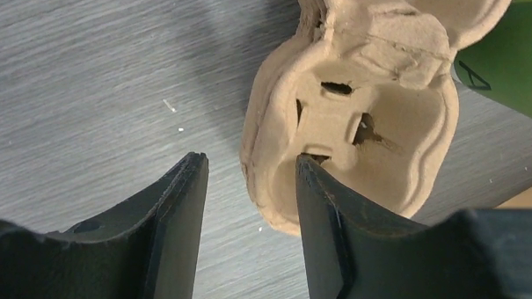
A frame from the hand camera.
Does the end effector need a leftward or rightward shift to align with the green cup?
Right.

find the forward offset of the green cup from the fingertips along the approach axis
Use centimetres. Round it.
Roughly 6 cm.

